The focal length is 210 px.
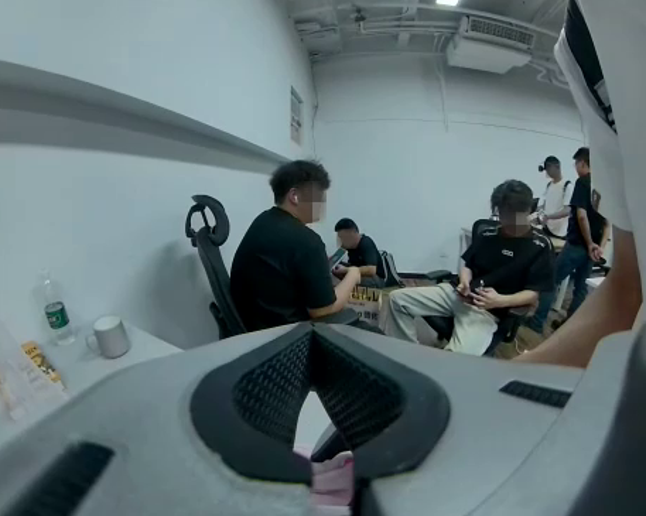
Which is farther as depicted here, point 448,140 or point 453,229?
point 453,229

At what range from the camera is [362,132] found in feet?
6.986

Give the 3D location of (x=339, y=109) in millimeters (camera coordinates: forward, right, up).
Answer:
(2076, 216, 1677)

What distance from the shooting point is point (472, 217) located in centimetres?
224.0

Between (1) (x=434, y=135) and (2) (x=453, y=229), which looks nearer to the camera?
(1) (x=434, y=135)

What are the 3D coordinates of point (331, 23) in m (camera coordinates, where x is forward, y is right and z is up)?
(1.318, 0.125, 2.213)

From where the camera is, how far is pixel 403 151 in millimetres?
2138

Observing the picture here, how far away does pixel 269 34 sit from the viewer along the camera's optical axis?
0.992m

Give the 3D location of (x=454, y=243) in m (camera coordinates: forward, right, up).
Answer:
(2.372, 1.571, 0.127)

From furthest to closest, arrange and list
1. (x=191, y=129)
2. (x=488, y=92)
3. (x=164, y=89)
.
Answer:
(x=488, y=92) > (x=191, y=129) > (x=164, y=89)

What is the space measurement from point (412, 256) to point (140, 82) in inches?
106.94

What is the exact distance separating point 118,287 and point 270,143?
4.044 feet

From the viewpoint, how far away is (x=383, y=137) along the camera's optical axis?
2119 millimetres

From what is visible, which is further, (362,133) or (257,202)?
(362,133)

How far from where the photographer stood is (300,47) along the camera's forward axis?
5.024ft

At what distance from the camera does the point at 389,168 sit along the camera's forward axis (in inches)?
87.45

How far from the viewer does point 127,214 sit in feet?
1.965

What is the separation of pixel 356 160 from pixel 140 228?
2167mm

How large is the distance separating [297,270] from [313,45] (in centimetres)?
251.1

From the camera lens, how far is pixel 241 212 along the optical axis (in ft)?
4.388

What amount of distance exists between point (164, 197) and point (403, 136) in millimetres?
2349

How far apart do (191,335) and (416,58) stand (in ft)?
10.859

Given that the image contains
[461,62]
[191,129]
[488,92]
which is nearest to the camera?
[191,129]
